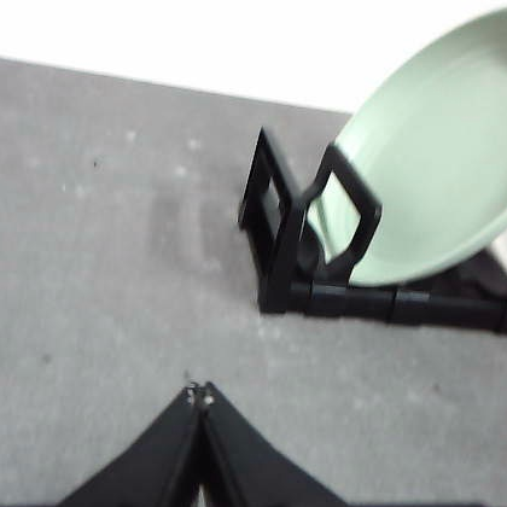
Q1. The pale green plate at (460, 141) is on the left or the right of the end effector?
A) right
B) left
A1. A

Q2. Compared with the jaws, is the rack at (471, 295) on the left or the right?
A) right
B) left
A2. A

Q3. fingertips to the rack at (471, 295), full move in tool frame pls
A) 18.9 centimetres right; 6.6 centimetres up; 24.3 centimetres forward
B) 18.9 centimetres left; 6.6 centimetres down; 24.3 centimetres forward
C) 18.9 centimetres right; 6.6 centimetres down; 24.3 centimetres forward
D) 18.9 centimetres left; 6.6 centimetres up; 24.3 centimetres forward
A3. C

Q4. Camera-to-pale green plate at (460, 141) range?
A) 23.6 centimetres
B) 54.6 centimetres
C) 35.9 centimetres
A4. C

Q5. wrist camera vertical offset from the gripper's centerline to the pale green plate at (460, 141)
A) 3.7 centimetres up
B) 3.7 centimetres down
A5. A

